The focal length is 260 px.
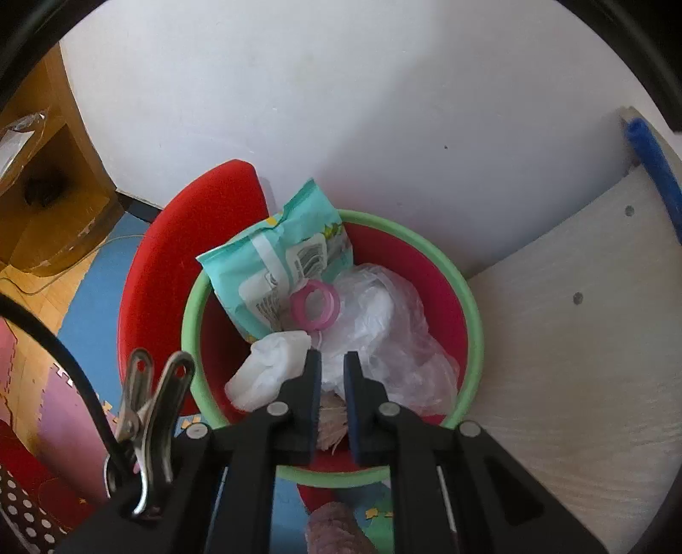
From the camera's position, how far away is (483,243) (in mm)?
336

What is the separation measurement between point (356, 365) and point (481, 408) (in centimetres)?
23.3

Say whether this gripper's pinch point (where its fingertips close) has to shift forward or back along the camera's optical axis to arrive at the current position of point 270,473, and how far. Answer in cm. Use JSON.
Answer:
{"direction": "back", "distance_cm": 7.6}

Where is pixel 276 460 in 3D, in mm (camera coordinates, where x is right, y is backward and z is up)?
(-17, -66, -51)

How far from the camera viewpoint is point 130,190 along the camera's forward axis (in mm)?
517

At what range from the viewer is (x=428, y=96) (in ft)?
0.615

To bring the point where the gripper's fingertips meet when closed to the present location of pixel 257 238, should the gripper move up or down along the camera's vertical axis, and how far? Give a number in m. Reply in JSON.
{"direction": "up", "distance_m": 0.073}

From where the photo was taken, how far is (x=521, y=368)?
213mm

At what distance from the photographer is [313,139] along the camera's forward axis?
0.931 ft

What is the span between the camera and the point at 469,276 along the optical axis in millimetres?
411

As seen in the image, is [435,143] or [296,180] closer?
[435,143]

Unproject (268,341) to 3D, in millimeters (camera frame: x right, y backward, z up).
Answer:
(-47, -189, -38)

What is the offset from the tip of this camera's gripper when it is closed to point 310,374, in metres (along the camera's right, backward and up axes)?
(-0.008, 0.027, 0.000)

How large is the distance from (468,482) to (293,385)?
7.1cm

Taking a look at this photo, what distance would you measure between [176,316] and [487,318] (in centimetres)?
36.5

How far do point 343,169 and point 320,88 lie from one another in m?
0.117

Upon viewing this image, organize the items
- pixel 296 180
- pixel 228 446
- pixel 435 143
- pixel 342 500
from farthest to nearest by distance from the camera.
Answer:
pixel 342 500
pixel 296 180
pixel 435 143
pixel 228 446

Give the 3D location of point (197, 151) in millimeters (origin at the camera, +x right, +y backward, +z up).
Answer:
(-222, -346, 232)

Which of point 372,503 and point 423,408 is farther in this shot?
point 372,503

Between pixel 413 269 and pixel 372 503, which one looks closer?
pixel 413 269

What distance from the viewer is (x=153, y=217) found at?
617mm

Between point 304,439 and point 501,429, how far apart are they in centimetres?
24.2

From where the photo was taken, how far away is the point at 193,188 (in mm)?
212

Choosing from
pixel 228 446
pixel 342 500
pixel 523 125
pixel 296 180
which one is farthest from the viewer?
pixel 342 500

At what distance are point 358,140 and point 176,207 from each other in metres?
0.209

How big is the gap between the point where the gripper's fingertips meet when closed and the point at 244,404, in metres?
0.098

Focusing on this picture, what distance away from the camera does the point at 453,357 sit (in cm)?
20.6
